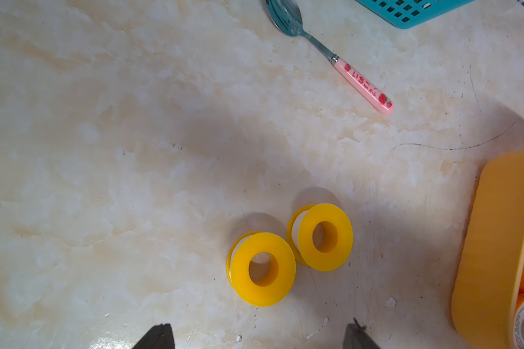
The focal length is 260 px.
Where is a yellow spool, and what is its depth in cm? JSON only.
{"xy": [263, 292], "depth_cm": 21.0}
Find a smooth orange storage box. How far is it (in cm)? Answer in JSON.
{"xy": [490, 303], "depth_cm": 24.7}
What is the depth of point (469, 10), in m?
0.329
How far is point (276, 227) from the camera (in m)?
0.243
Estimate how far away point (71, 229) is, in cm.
20.0
